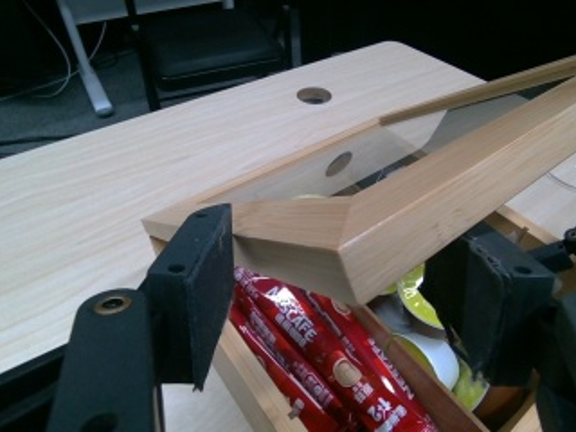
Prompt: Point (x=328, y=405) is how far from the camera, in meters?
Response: 0.197

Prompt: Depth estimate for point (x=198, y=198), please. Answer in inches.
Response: 11.2

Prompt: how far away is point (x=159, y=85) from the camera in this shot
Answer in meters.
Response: 1.109

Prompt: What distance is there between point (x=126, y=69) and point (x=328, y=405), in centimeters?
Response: 216.9

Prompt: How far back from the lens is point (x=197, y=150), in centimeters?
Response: 46.0

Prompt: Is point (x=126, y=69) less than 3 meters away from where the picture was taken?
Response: yes

